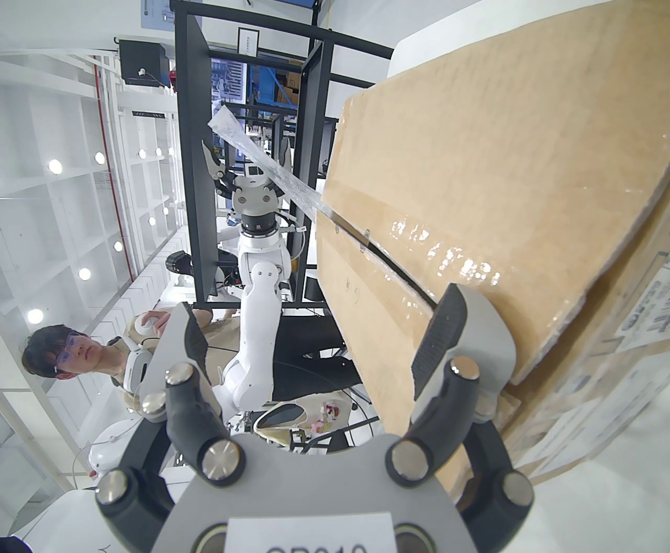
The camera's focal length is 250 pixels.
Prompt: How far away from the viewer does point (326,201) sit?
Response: 0.341 meters

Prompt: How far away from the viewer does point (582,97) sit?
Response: 0.072 meters

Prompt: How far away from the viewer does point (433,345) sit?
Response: 0.089 meters

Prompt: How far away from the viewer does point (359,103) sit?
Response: 0.247 meters

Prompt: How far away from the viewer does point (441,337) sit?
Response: 0.088 meters

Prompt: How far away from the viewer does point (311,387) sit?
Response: 1.010 meters

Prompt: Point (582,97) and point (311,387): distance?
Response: 1.071 meters

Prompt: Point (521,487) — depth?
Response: 0.063 meters

